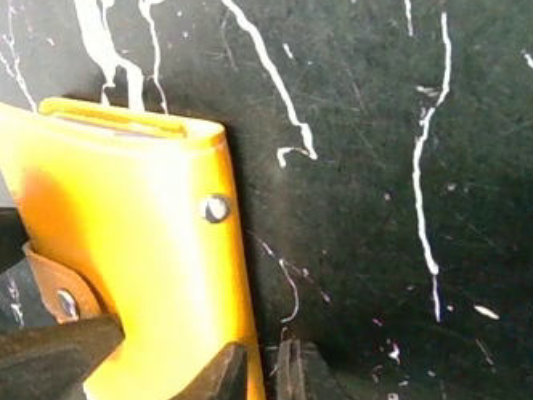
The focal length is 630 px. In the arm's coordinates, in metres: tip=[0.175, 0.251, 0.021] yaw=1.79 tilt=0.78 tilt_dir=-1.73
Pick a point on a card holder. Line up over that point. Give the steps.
Card holder: at (126, 233)
Where the gripper would land: (271, 345)
Offset right in the picture: about -0.035 m
Offset up in the picture: about 0.022 m
Picture right, in the arm's axes = (cos(yaw), sin(yaw)) = (cos(1.79), sin(1.79)) = (-0.217, 0.976)
Picture up, in the arm's axes = (-sin(yaw), cos(yaw)) = (-0.976, -0.217)
Move = offset right * picture right + offset up * picture up = -0.035 * (-0.217, 0.976) + 0.022 * (-0.976, -0.217) = (-0.014, -0.039) m
Target = tip + move = (0.175, 0.251) + (-0.014, -0.039) = (0.161, 0.212) m
Length of the move = sqrt((-0.014)^2 + (-0.039)^2) = 0.041 m
Lined up to begin with (within 0.02 m)? 0.041 >= 0.02, so no
